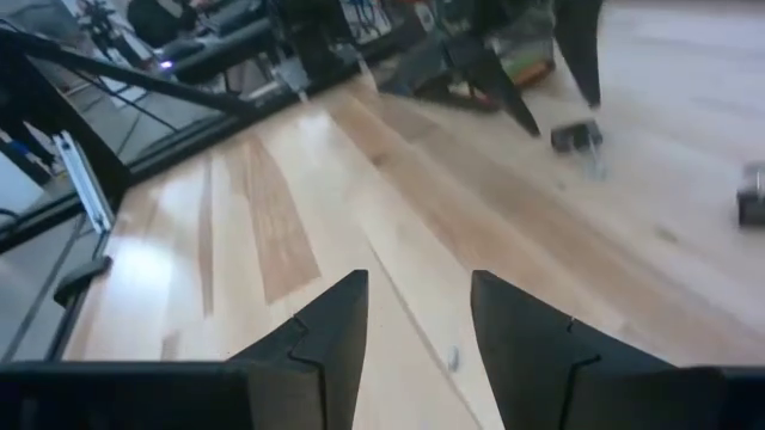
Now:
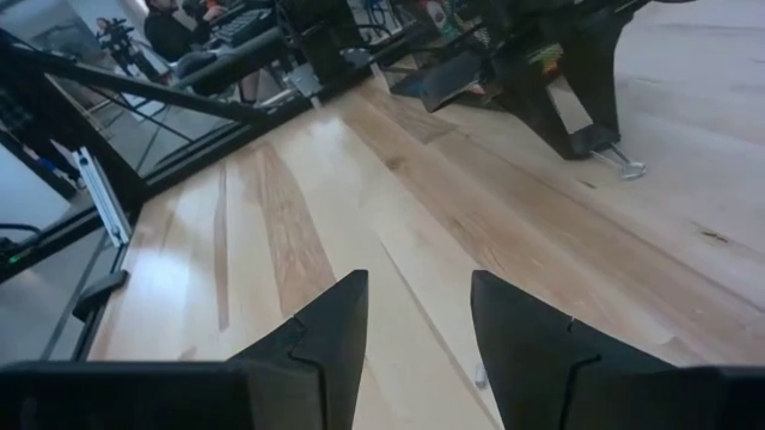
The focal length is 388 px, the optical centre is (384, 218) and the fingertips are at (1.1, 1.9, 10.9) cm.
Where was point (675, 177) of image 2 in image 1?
[638, 179]
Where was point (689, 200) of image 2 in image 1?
[647, 201]
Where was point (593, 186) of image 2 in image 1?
[563, 187]
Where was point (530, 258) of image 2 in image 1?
[503, 253]
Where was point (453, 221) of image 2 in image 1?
[434, 217]
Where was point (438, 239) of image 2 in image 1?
[419, 234]
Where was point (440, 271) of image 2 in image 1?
[421, 265]
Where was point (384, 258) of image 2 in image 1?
[368, 251]
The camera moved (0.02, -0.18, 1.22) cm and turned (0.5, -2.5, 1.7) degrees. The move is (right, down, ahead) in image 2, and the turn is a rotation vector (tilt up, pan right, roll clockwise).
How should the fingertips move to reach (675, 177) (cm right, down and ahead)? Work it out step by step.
In image 1: (638, 179)
Lens distortion: small, but the point shifts too little to triangulate reliably
Estimated depth ≈ 23.6 cm
Right of the camera ≈ 18.0 cm
Down from the camera ≈ -2.5 cm
Offset = (right, down, depth) - fingertips = (18.0, -2.5, 23.6) - (1.1, 1.9, 10.9) = (16.9, -4.4, 12.7) cm
Between the fingers? no
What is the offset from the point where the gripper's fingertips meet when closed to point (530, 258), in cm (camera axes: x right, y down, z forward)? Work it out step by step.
In image 1: (503, 253)
Lens distortion: small
Corrected for the turn = (503, 253) rotated by (-0.5, 2.5, -1.7) degrees = (523, 253)
Disparity in x = 523 - 530 = -7 px, too small to triangulate
Estimated depth ≈ 23.4 cm
Right of the camera = (x - centre x) · depth / focal length = (530 - 384) · 23.4 / 388 = 8.8 cm
Down from the camera = (y - centre y) · depth / focal length = (258 - 218) · 23.4 / 388 = 2.4 cm
Offset = (right, down, depth) - fingertips = (8.8, 2.4, 23.4) - (1.1, 1.9, 10.9) = (7.7, 0.5, 12.5) cm
Between the fingers? no
